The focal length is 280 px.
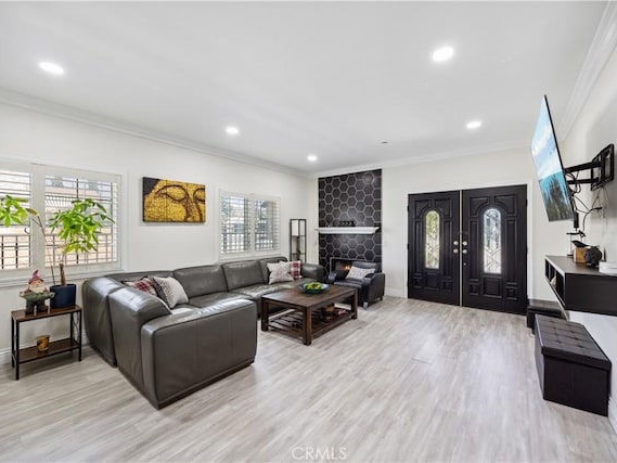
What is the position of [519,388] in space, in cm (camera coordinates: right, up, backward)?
(175, -130, -229)

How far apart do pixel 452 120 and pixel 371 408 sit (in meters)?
3.29

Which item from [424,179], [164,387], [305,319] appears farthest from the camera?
[424,179]

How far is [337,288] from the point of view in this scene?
4.09 m

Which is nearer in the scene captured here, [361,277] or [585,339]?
[585,339]

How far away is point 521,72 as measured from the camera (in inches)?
92.7

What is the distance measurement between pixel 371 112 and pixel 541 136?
1675 mm

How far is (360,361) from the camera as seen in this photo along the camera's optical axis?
9.27 ft

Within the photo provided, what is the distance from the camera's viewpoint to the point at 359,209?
597cm

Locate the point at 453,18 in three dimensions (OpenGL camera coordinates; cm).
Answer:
(93, 135, -177)

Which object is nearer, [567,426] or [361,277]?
[567,426]

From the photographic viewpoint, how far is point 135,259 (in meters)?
3.72

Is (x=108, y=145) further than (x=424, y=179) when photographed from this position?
No

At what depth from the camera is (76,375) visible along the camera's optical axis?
8.51 ft

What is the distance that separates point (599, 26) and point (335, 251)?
5023 mm

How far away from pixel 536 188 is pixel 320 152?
11.1ft

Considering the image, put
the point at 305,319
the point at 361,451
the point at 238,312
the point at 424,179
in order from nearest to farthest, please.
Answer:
the point at 361,451
the point at 238,312
the point at 305,319
the point at 424,179

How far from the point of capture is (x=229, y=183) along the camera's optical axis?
492 cm

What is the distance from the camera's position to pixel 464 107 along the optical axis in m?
3.08

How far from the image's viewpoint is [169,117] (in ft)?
11.2

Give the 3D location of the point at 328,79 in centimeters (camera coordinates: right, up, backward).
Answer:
(18, 137, -254)

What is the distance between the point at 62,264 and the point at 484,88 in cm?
453

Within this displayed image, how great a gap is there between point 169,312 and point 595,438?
3069mm
